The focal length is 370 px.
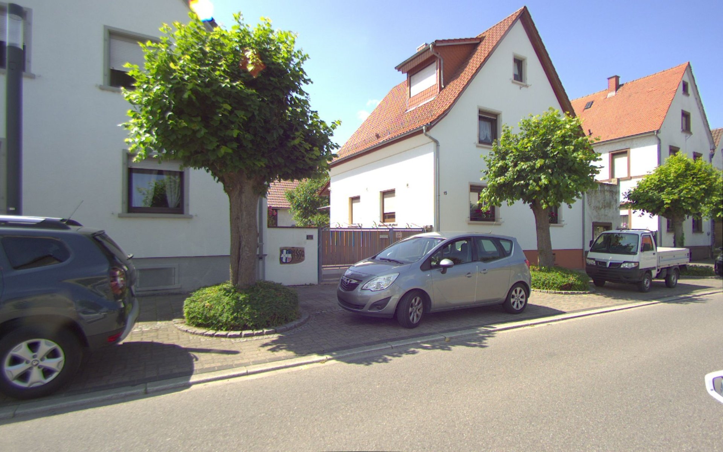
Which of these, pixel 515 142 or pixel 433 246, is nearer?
pixel 433 246

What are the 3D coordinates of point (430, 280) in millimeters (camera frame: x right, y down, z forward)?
(1158, 873, 6496)

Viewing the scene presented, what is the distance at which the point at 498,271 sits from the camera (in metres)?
7.27

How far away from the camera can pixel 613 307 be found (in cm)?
818

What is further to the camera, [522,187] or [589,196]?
[589,196]

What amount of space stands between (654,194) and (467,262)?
1277cm

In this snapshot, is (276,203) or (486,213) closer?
(486,213)

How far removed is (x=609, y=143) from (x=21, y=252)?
28.0 m

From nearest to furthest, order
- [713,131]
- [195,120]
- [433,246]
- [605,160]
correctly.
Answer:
[195,120] < [433,246] < [605,160] < [713,131]

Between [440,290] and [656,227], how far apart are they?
21.7m

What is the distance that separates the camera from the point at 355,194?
60.3ft

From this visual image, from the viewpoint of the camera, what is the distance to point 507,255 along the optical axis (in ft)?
24.4

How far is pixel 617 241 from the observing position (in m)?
11.9

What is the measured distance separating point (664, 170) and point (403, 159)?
10719 millimetres

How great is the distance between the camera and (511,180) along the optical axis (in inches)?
407

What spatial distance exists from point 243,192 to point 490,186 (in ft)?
24.2

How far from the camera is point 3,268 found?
3.47 metres

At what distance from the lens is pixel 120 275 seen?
418 centimetres

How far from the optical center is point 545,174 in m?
9.77

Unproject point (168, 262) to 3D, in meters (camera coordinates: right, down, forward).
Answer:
(-4.71, 0.78, 8.91)

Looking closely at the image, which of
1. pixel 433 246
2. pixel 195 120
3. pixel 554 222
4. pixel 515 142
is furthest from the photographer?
pixel 554 222

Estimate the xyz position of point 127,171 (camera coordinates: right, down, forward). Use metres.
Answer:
(-5.62, -1.31, 8.79)

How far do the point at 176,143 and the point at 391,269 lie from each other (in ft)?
12.5
